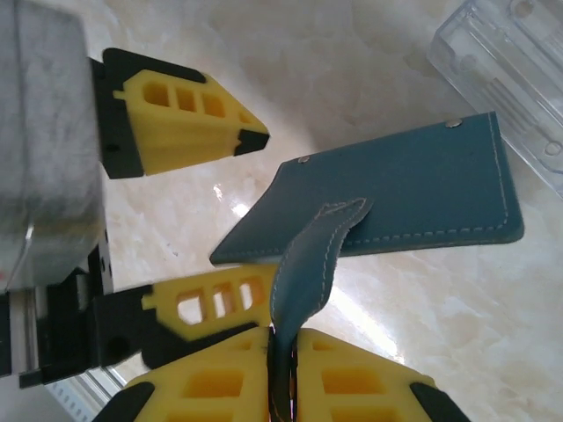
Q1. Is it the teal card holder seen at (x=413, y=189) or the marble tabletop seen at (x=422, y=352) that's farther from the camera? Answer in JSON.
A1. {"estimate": "marble tabletop"}

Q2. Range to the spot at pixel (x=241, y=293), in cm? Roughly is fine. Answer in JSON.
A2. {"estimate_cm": 12}

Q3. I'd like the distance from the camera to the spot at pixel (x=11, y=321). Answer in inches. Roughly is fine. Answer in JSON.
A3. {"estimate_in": 4}

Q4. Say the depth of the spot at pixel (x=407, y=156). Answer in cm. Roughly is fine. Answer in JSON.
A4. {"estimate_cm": 14}

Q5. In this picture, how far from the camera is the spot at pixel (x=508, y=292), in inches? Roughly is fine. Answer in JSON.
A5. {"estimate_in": 8}

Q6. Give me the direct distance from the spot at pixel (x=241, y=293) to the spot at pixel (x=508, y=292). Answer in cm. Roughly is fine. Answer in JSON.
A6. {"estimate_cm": 17}

